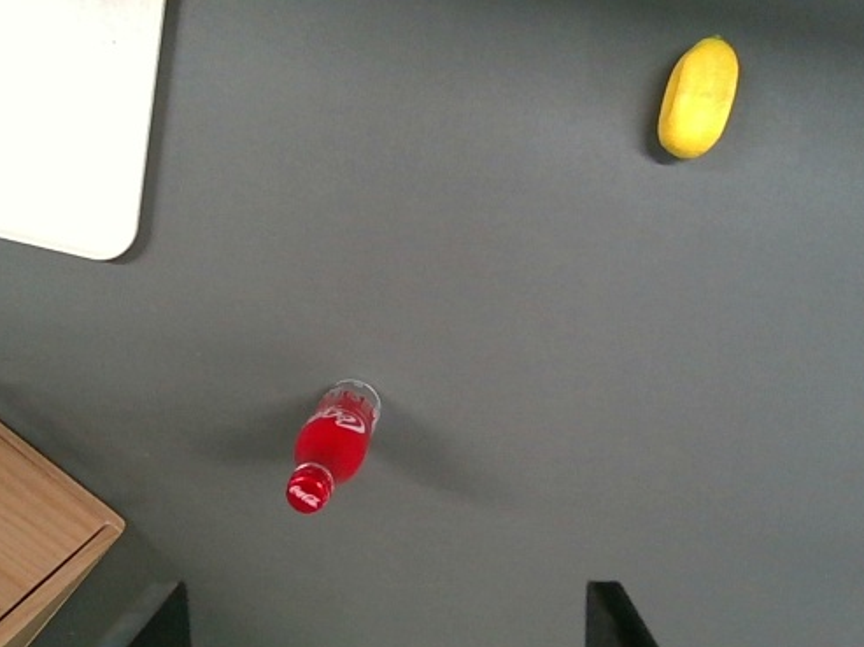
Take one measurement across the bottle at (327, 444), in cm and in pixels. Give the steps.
True size ≈ 5.1 cm
Endpoints: (300, 431), (362, 462)
Size in the image = √((362 − 300)² + (462 − 431)²) = 69 px
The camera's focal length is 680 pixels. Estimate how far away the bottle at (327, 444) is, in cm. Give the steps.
Depth = focal length × true size / size in the image = 680 × 5.1 / 69 = 50.3 cm
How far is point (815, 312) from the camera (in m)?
0.58
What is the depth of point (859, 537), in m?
0.63
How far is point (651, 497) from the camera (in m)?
0.63
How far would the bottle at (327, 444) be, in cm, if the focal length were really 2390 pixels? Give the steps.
Depth = focal length × true size / size in the image = 2390 × 5.1 / 69 = 176.7 cm
